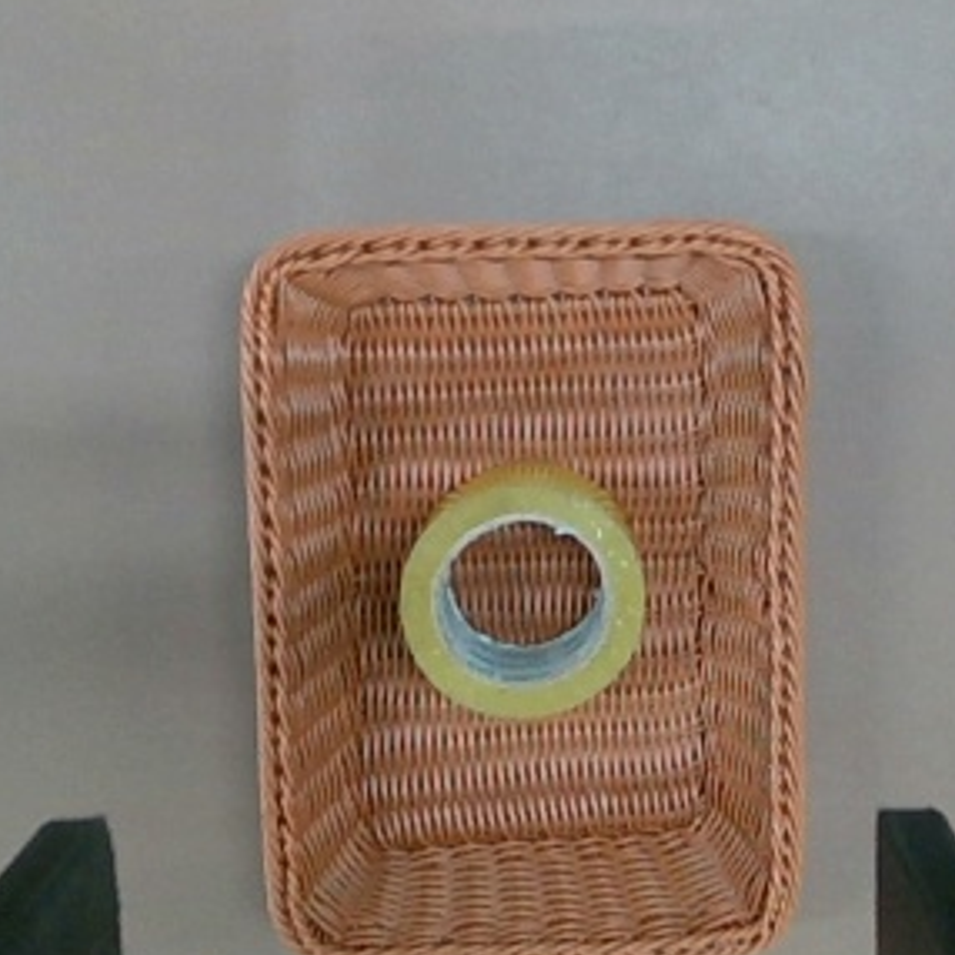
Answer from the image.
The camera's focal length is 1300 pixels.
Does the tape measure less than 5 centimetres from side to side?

nope

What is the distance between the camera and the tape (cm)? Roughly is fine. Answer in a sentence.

The range from the camera to the tape is 60 centimetres.

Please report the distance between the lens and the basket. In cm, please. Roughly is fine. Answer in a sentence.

Looking through the camera, the basket is about 65 centimetres away.

